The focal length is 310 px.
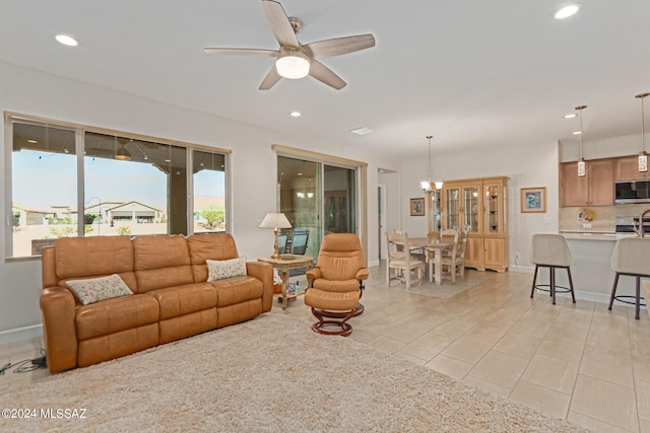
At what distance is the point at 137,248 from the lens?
3.34 m

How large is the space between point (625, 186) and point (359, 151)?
16.0 feet

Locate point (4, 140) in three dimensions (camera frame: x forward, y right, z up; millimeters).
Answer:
(3049, -3183, 757)

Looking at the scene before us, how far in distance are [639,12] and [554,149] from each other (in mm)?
4478

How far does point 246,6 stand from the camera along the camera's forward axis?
217cm

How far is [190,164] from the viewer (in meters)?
4.37

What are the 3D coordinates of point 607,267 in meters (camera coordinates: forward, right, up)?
(4.12, 3.80, -0.68)

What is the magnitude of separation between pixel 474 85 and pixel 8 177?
4988mm

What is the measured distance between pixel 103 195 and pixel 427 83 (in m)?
4.01

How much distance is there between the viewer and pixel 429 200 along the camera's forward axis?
7.62 meters

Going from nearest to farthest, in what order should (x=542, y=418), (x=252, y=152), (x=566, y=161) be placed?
1. (x=542, y=418)
2. (x=252, y=152)
3. (x=566, y=161)

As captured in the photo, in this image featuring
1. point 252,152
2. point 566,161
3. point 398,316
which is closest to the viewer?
point 398,316

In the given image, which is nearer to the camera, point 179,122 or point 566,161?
point 179,122

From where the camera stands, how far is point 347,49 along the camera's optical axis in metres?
2.09

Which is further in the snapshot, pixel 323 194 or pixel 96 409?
pixel 323 194

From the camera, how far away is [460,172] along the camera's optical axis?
7301 millimetres

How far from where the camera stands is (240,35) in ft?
8.35

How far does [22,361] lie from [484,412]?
12.0 feet

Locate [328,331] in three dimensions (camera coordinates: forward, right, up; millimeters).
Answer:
(3225, 37, -1206)

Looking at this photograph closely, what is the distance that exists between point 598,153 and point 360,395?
6.82 metres

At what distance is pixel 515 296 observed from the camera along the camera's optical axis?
451 centimetres

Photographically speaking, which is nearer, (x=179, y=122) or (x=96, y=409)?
(x=96, y=409)

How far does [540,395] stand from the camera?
6.87ft
